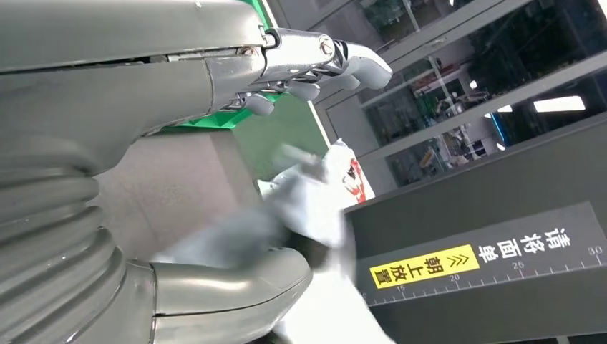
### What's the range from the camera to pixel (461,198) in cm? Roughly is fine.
26

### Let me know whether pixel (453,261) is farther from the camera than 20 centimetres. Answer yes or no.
yes

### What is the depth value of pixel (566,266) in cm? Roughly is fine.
23

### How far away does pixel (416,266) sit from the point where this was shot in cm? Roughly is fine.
28

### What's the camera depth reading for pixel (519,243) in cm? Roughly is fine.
24

